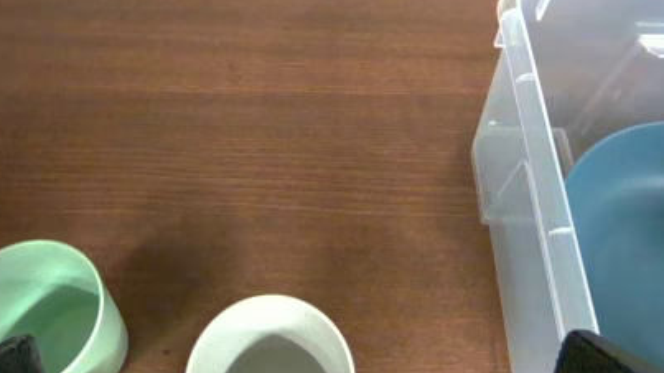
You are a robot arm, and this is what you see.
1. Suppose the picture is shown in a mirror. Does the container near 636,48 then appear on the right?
no
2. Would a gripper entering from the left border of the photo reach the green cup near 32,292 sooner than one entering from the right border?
yes
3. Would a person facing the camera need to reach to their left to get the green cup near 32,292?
no
